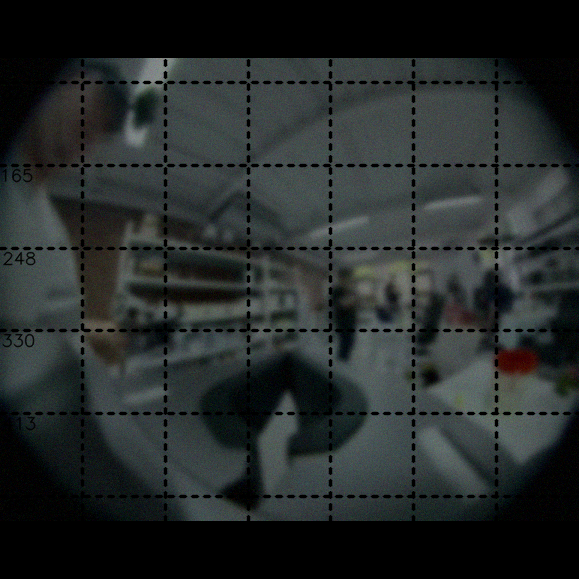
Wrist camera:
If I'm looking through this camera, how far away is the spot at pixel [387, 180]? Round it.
around 1.5 metres

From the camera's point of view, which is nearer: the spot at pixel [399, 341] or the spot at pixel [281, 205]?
the spot at pixel [399, 341]

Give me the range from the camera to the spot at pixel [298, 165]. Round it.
around 1.5 metres

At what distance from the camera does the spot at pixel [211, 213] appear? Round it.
around 2.0 metres

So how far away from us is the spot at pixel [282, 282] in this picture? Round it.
around 3.8 metres

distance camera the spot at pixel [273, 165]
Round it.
around 1.4 metres

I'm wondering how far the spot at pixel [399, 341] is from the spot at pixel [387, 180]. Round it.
around 2.4 metres

